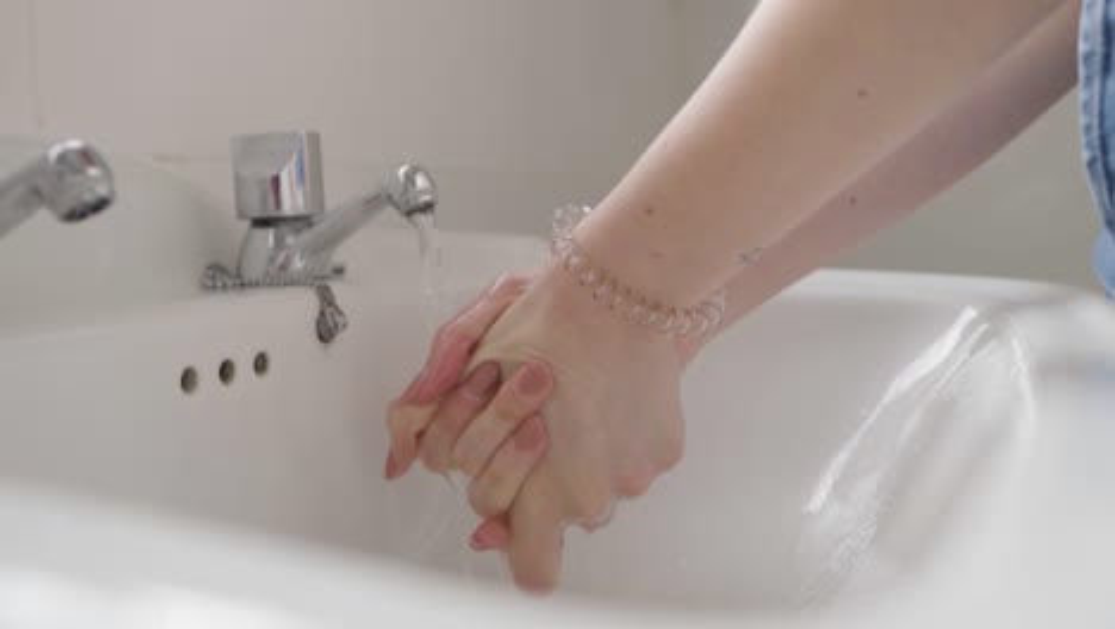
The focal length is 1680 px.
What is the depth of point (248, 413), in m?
0.744
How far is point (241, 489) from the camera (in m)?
0.732
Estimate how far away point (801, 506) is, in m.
0.827
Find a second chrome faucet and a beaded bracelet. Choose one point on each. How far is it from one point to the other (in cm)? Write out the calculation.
Second chrome faucet: at (301, 208), depth: about 80.7 cm
Beaded bracelet: at (625, 291), depth: about 63.7 cm
Offset across the image: about 15.5 cm
Depth offset = 80.7 - 63.7 = 17.0 cm
Distance = sqrt(offset across the image^2 + depth offset^2) = sqrt(15.5^2 + 17.0^2) = 23.0 cm
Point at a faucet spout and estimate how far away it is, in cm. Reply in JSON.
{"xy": [370, 206], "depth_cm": 79.4}
